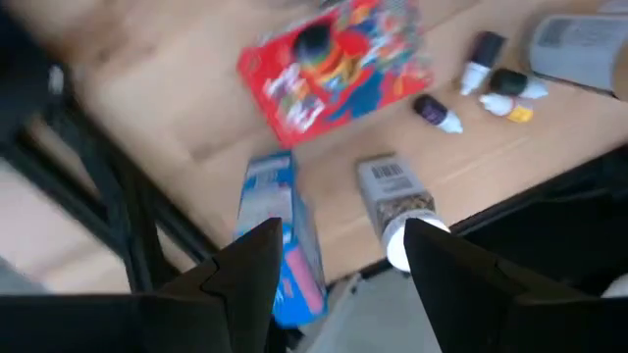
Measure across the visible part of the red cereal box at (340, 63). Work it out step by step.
True span ≈ 12.3 cm
Endpoints: (257, 100), (420, 29)
Apparent span = √((420 - 257)² + (100 - 29)²) = 178 px
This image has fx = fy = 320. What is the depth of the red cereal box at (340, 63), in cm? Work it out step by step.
Depth = focal length × true span / apparent span = 320 × 12.3 / 178 = 22.1 cm
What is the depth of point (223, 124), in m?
0.274
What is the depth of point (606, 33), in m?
0.186
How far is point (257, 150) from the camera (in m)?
0.289
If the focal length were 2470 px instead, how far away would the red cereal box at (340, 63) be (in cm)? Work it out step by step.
Depth = focal length × true span / apparent span = 2470 × 12.3 / 178 = 170.7 cm
